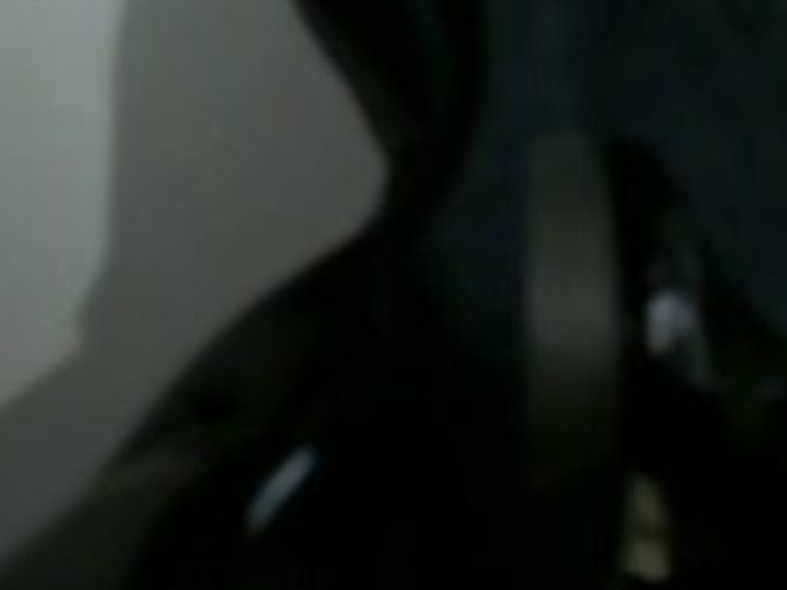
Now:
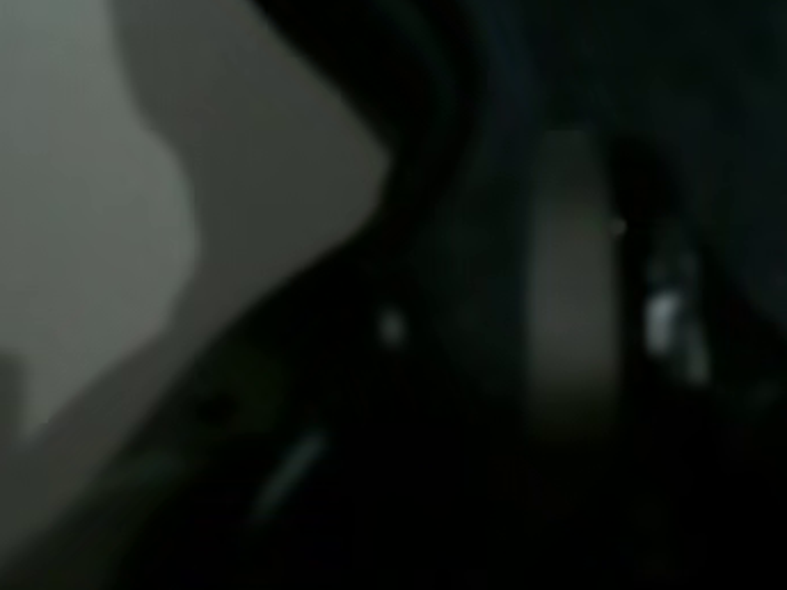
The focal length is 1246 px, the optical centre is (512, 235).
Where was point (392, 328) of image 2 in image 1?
on the gripper
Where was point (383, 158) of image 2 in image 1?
on the gripper
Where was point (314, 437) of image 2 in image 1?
on the gripper
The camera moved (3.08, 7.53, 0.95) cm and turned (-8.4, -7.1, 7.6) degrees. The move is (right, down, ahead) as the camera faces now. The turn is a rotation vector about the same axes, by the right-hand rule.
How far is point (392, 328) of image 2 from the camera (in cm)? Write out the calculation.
In image 1: it moves with the camera, so can't triangulate
Depth ≈ 9.4 cm
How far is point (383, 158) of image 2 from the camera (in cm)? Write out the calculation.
In image 1: it moves with the camera, so can't triangulate
Depth ≈ 11.9 cm
